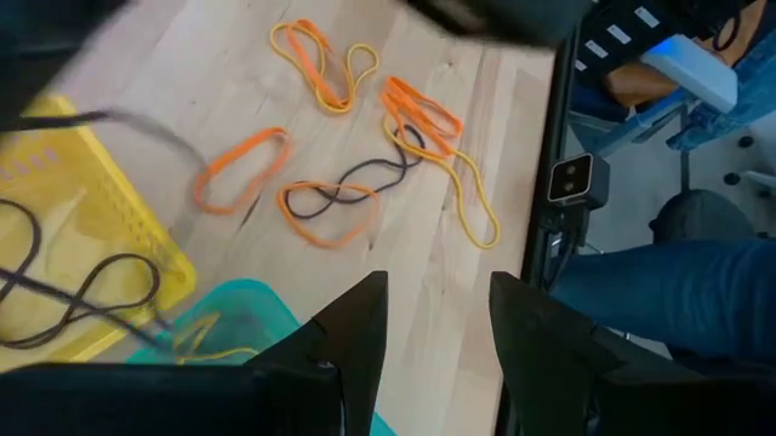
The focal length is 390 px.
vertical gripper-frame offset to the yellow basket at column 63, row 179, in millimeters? Up: 4 millimeters.
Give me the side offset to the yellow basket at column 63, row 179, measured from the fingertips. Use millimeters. Left: 192 millimeters.
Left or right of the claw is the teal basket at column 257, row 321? Left.
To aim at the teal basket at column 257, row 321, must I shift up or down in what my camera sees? Down.
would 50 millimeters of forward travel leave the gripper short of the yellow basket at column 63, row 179 Yes.
